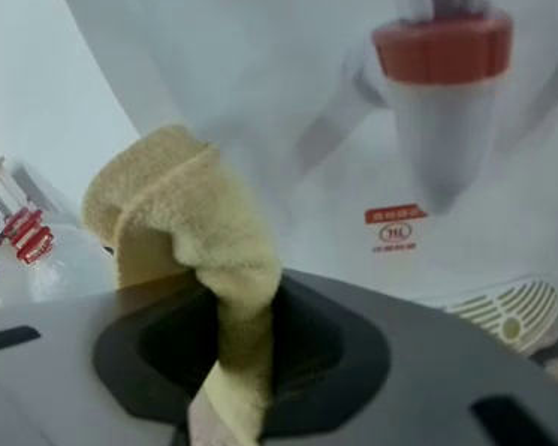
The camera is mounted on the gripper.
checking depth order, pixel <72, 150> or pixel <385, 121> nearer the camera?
Pixel <385, 121>.

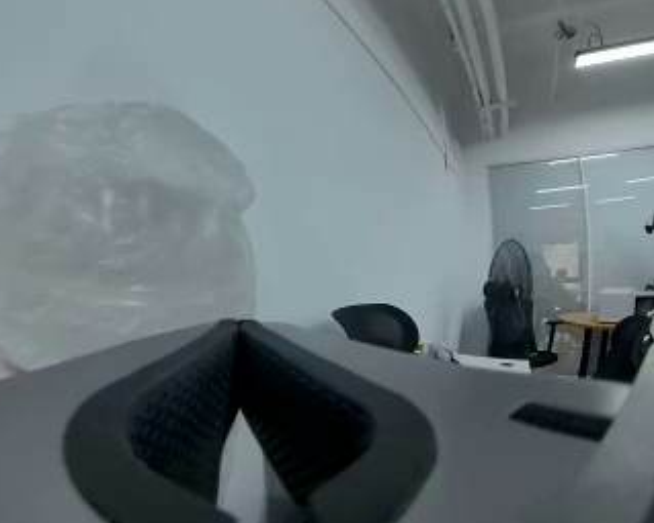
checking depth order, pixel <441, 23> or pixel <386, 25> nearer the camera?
Pixel <386, 25>.

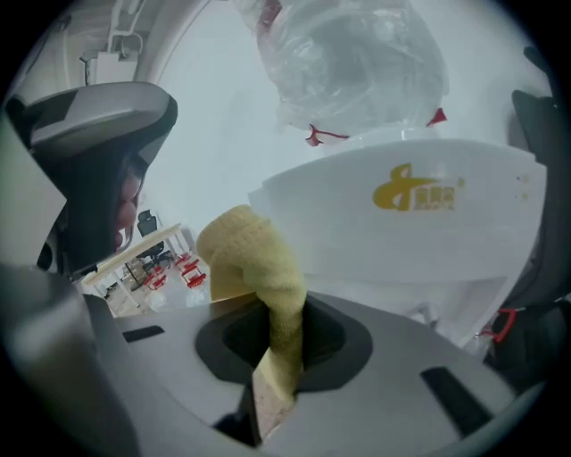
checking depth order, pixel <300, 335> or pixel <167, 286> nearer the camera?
Pixel <300, 335>.

